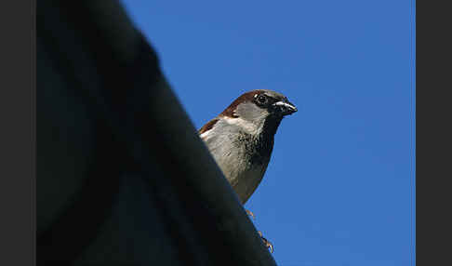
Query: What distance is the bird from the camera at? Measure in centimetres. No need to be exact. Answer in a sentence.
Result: The distance from the camera to the bird comes out to 51 cm.
